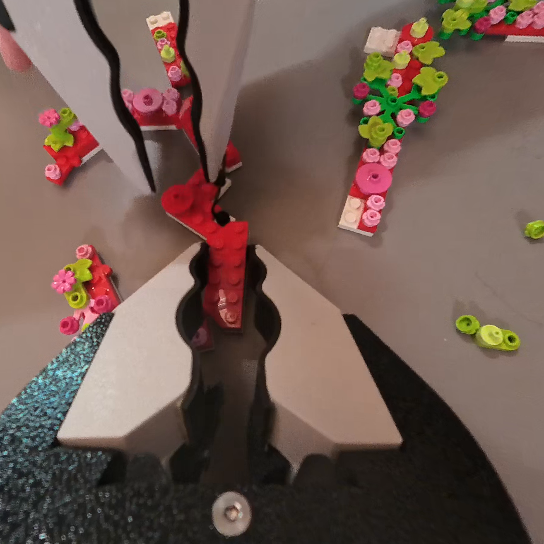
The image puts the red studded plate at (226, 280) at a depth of 13.8 centimeters.
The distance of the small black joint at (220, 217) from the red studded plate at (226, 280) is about 3.2 centimeters.
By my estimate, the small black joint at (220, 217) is 15.3 centimeters from the camera.
